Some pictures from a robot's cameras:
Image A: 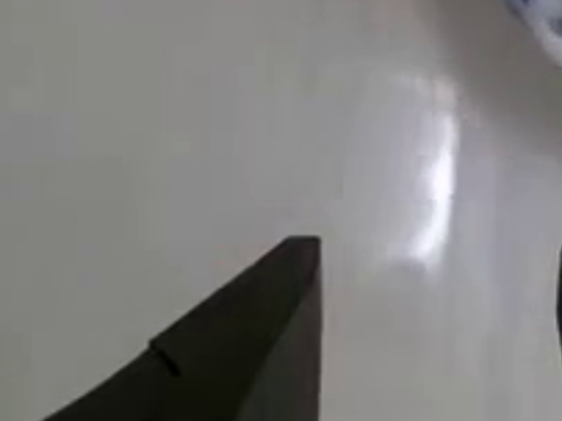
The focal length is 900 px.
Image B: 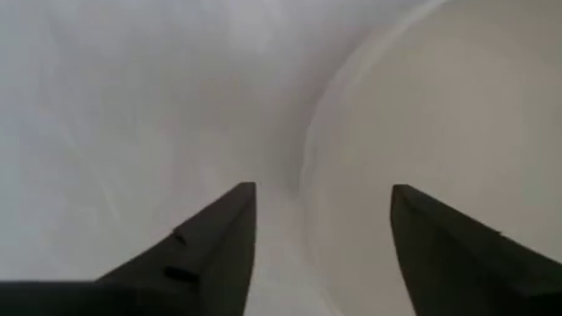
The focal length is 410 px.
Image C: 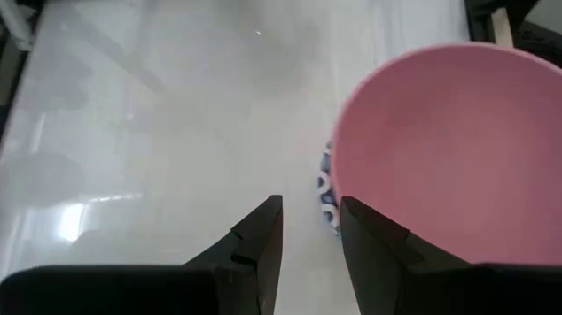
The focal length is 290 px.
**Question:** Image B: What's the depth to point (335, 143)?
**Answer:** The distance from the camera to point (335, 143) is 193 mm.

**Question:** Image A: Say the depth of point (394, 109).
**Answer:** Seen from the camera, point (394, 109) lies at a depth of 327 mm.

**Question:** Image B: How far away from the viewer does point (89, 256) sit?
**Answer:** Point (89, 256) is at a depth of 186 mm.

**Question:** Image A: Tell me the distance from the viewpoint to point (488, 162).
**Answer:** By my estimate, point (488, 162) is 327 mm from the camera.

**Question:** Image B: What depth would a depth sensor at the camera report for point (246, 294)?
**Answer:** Point (246, 294) lies at roughly 94 mm from the camera.

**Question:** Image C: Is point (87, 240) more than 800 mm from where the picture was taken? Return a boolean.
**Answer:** False

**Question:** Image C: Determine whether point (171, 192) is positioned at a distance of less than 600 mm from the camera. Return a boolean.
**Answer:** True

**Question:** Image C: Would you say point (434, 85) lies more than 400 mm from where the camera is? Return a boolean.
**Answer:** False

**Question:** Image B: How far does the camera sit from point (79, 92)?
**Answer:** Point (79, 92) lies at roughly 165 mm from the camera.

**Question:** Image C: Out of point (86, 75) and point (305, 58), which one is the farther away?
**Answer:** Comparing how far point (86, 75) and point (305, 58) are from the camera, the farther is point (86, 75).

